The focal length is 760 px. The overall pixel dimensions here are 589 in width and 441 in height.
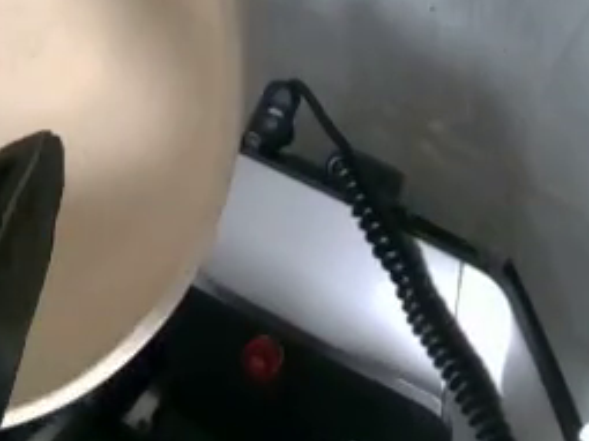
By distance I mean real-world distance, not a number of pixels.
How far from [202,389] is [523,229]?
1.044 ft

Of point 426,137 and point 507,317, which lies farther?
point 426,137

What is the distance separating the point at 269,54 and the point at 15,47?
0.55 m

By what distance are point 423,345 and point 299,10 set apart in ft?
1.18

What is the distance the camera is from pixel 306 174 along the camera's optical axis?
1.576 feet

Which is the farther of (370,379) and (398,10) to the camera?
(398,10)

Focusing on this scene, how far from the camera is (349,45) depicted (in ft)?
2.24

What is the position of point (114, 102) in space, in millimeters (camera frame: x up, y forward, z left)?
(26, 162, 39)

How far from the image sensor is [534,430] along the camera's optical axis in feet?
1.54

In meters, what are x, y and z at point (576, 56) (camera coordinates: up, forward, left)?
(0.140, 0.634, -0.239)

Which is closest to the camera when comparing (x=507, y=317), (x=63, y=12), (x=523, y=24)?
(x=63, y=12)

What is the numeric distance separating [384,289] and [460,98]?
0.27 m

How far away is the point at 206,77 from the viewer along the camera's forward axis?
5.79 inches

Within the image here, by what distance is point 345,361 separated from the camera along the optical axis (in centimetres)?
49.9

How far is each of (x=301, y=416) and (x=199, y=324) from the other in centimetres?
9.4

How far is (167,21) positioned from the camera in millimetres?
148

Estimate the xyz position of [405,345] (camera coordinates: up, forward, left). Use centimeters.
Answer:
(-7.7, 47.7, -6.9)

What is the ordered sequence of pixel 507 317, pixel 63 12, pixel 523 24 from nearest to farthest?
pixel 63 12
pixel 507 317
pixel 523 24

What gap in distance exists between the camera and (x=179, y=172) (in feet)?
0.51

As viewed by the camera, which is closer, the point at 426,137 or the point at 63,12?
the point at 63,12

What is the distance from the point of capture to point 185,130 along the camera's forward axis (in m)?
0.15

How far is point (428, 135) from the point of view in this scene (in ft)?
2.23

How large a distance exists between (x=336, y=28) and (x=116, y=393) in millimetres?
365
